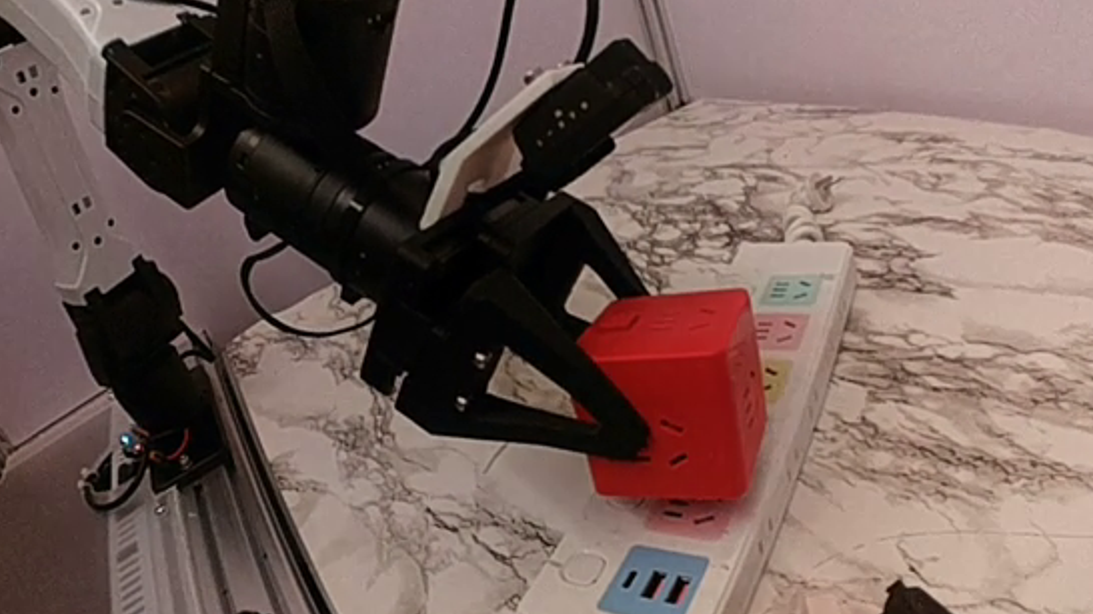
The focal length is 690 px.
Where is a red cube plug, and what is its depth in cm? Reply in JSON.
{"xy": [681, 353], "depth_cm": 22.2}
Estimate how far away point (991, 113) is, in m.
0.607
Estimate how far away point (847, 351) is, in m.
0.371
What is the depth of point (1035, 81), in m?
0.547
